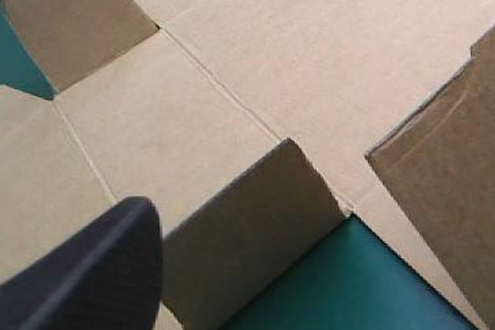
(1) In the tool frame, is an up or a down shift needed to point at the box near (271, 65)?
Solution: down
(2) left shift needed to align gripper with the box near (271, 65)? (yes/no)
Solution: yes
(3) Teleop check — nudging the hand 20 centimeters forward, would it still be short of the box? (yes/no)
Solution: yes
